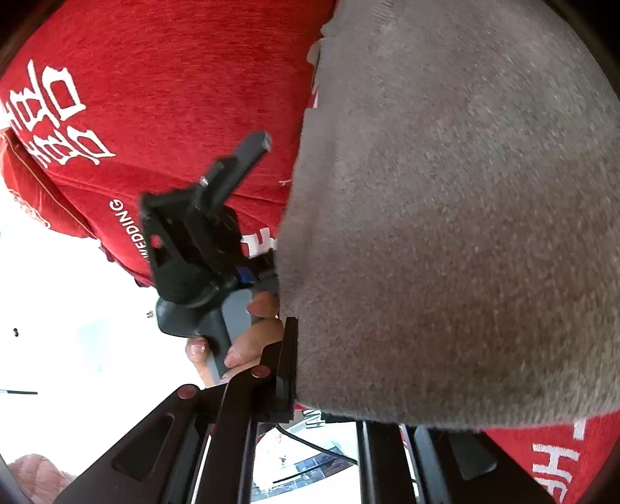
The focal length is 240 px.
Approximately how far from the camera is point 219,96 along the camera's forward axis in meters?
0.201

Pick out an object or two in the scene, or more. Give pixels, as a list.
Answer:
- sock (465,213)

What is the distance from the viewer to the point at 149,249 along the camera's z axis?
0.378 feet

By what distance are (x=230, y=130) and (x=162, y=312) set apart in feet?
0.759

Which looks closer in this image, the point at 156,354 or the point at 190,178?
the point at 190,178

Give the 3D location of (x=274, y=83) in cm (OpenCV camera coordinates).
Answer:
(-3.3, -20.1, 20.9)

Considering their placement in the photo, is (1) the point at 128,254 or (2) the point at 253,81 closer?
(2) the point at 253,81

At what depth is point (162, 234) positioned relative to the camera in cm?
11.1

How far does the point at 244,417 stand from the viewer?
6.2 cm

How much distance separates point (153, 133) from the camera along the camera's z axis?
9.06 inches

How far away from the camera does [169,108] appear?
0.651 feet

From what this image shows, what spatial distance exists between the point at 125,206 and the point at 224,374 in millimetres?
482

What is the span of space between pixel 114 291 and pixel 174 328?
356.7cm

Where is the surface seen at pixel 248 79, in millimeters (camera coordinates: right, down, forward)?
(-58, -194, 192)

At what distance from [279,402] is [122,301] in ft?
11.725

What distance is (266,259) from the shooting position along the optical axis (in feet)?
0.622

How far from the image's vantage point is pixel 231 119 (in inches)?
9.38

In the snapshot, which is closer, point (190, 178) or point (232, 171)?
point (232, 171)
